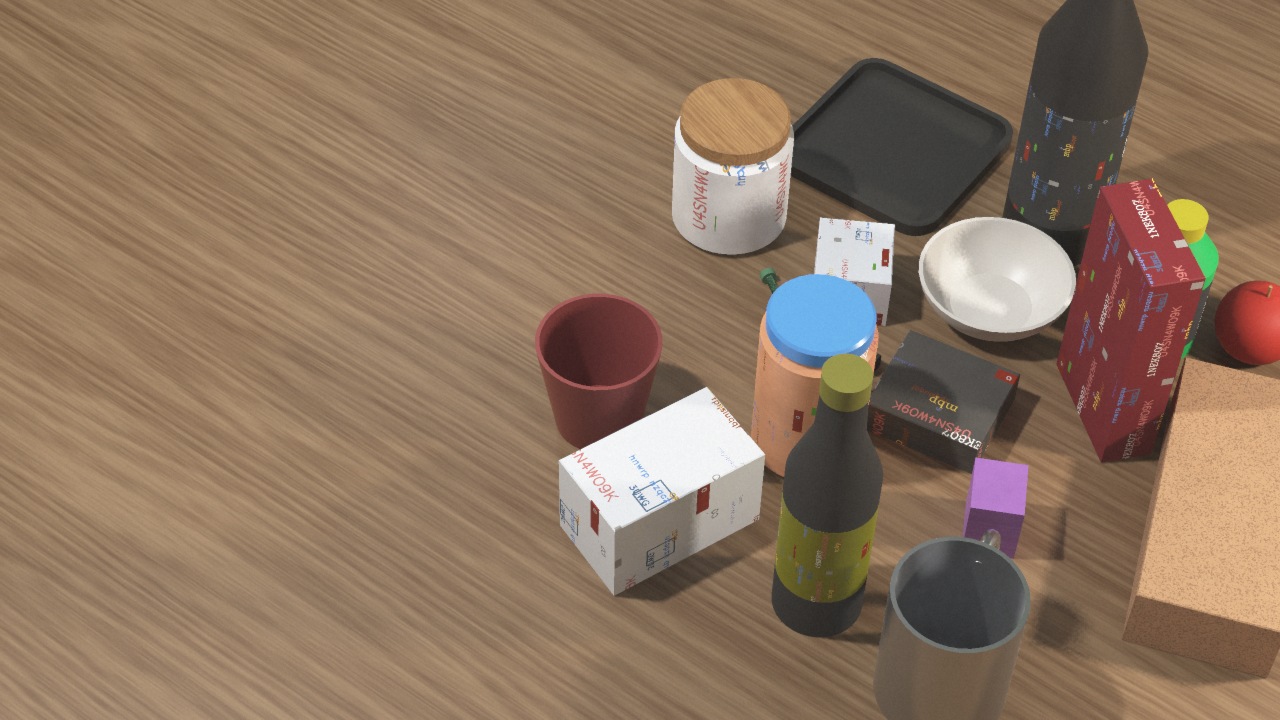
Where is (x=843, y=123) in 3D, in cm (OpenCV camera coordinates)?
(16.0, -18.6, 175.0)

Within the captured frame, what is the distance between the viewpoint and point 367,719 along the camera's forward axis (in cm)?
139.7

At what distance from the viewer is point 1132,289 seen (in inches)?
56.30

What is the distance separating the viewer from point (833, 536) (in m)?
1.357

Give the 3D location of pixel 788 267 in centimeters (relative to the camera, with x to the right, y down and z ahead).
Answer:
(11.0, -6.9, 165.3)

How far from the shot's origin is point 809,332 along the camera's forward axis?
4.693 ft

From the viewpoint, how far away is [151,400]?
1.561 m

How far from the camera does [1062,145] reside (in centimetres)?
156.5

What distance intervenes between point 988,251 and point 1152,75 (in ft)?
0.862

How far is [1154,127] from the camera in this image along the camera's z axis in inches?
69.17

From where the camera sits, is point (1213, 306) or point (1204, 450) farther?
point (1213, 306)

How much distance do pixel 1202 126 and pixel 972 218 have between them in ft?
0.811

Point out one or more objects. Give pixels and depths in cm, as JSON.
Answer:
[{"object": "box", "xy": [660, 490], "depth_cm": 142.6}, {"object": "jar", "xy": [799, 355], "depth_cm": 142.5}]

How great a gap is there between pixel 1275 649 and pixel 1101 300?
0.255 m

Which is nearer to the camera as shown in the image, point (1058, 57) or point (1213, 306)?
point (1058, 57)

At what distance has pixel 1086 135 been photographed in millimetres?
1553

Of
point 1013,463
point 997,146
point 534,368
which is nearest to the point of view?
point 1013,463

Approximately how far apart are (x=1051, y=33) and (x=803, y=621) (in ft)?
1.447
